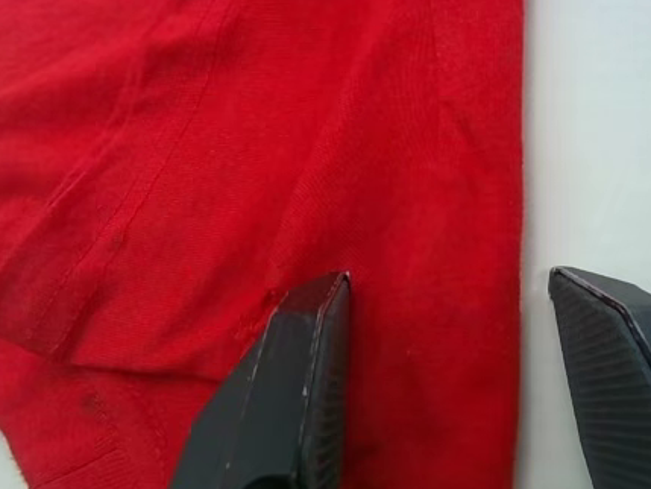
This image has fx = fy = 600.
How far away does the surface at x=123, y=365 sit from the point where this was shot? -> 107 mm
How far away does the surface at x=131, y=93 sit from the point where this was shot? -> 136 mm
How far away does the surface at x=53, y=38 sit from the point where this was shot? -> 162 mm
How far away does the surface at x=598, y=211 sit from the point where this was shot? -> 101 mm
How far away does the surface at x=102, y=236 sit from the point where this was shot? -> 120 mm
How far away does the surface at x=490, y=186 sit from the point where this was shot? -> 99 mm
